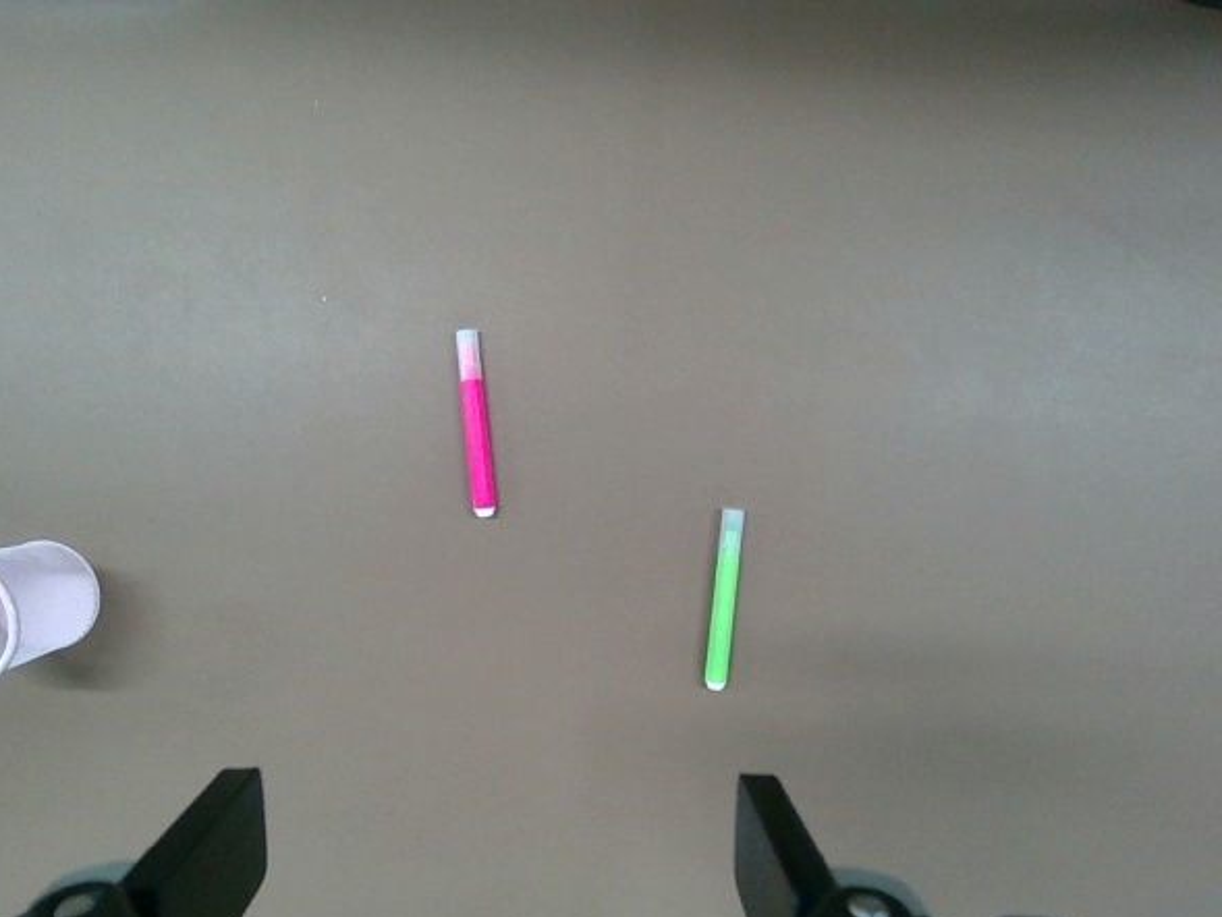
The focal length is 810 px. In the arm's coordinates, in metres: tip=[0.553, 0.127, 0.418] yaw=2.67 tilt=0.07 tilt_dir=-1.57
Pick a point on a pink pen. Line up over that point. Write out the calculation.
Pink pen: pixel (467, 341)
Going straight down, the gripper lands at: (561, 552)
Gap right in the image ≈ -0.063 m
Gap up in the image ≈ 0.151 m
Image right, in the arm's axes = (cos(yaw), sin(yaw)) = (cos(2.67), sin(2.67)) = (-0.891, 0.454)
Image up, in the arm's axes = (-sin(yaw), cos(yaw)) = (-0.454, -0.891)
Move = gap right × image right + gap up × image up = -0.063 × (-0.891, 0.454) + 0.151 × (-0.454, -0.891) = (-0.012, -0.163) m
Target = tip + move = (0.553, 0.127) + (-0.012, -0.163) = (0.541, -0.036) m
Length of the move = √((-0.012)² + (-0.163)²) = 0.163 m
Lined up to begin with (within 0.02 m)? 0.163 ≥ 0.02, so no
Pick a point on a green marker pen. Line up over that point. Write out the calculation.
Green marker pen: pixel (731, 519)
Going straight down, the gripper lands at: (561, 552)
Gap right in the image ≈ 0.122 m
Gap up in the image ≈ 0.023 m
Image right, in the arm's axes = (cos(yaw), sin(yaw)) = (cos(2.67), sin(2.67)) = (-0.891, 0.454)
Image up, in the arm's axes = (-sin(yaw), cos(yaw)) = (-0.454, -0.891)
Move = gap right × image right + gap up × image up = 0.122 × (-0.891, 0.454) + 0.023 × (-0.454, -0.891) = (-0.119, 0.035) m
Target = tip + move = (0.553, 0.127) + (-0.119, 0.035) = (0.434, 0.162) m
Length of the move = √((-0.119)² + 0.035²) = 0.124 m
Lined up to begin with (within 0.02 m)? 0.124 ≥ 0.02, so no
